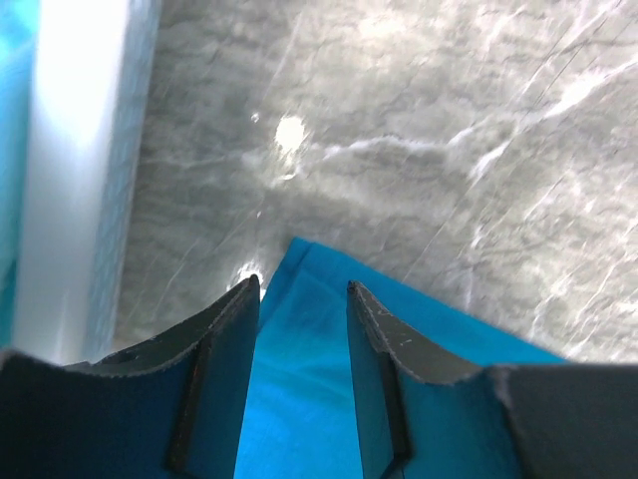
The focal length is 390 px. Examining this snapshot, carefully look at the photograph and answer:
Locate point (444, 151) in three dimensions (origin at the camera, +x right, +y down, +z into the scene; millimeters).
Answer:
(54, -39, 166)

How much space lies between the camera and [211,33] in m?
0.16

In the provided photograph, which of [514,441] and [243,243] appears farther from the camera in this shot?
[243,243]

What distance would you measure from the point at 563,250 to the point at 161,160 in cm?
18.4

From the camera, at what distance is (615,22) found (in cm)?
15.1

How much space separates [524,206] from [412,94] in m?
0.07

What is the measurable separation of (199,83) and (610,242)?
0.19m

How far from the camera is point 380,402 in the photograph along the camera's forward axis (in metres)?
0.07

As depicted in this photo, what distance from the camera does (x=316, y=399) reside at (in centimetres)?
19.6

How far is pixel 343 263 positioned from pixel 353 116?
65mm

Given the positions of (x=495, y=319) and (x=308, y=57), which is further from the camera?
(x=495, y=319)

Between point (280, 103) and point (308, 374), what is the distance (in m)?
0.13

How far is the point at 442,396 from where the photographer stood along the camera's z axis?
4.5 centimetres

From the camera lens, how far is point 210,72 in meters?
0.16

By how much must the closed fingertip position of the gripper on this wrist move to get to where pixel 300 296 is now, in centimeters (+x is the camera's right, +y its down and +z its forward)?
(-0.2, 0.8, 3.4)

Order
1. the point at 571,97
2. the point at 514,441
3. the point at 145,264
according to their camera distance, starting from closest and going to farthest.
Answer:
the point at 514,441 < the point at 571,97 < the point at 145,264

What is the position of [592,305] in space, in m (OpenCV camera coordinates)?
(0.128, 0.030, 0.180)

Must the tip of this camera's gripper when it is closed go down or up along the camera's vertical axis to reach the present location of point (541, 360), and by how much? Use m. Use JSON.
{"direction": "down", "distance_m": 0.039}

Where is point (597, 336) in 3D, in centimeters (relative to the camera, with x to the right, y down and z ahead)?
(13.3, 4.5, 18.4)

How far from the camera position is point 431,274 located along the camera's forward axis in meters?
0.18

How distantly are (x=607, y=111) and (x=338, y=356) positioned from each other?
0.517 ft

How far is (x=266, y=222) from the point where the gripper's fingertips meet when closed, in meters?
0.04

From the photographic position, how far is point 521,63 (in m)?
0.16

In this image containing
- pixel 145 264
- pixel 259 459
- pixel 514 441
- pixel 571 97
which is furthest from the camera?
pixel 259 459

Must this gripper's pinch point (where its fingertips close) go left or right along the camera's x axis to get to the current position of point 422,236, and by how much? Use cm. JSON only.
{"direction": "right", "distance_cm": 5.3}

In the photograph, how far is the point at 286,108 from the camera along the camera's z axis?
6.46 inches

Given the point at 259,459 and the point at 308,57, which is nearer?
the point at 308,57
